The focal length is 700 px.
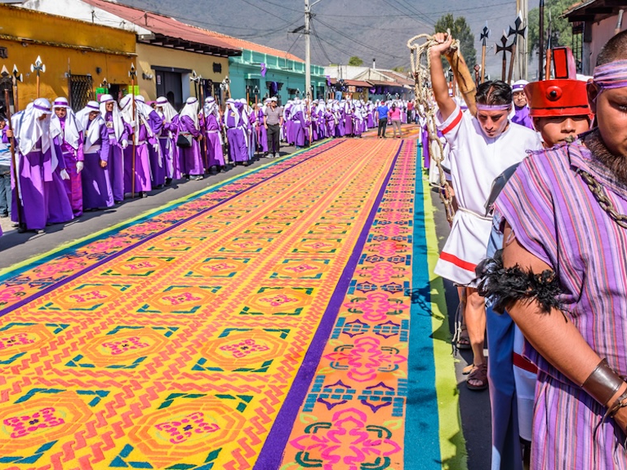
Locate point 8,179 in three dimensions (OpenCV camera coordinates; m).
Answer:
(-4.57, -0.84, 10.22)

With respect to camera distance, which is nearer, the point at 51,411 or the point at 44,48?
the point at 51,411

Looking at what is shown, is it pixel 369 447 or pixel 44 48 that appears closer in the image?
pixel 369 447

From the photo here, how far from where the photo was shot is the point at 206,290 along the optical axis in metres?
5.95

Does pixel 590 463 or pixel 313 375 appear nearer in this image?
pixel 590 463

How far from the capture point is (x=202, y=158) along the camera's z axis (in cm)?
1544

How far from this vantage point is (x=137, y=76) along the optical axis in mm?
21175

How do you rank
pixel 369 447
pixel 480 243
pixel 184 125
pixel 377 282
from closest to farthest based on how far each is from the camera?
pixel 369 447
pixel 480 243
pixel 377 282
pixel 184 125

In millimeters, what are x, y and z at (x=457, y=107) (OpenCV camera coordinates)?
(760, -676, 3723)

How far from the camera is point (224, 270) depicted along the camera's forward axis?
260 inches

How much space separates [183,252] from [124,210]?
3.61m

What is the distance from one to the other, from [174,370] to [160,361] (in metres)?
0.19

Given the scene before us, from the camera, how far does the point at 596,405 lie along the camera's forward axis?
168 cm

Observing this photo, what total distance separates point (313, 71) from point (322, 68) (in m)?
3.88

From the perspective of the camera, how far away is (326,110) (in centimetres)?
2889

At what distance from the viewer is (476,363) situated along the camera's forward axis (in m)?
3.98

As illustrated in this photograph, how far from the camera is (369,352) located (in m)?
4.47

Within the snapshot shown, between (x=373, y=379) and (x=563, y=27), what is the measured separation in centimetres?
6448

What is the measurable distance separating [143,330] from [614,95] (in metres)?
3.93

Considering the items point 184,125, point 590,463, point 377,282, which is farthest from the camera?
point 184,125

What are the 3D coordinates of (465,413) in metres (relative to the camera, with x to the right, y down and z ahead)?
(0.78, 0.92, 3.63)

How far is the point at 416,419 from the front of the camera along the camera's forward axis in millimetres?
3539

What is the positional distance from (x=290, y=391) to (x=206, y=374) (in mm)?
574
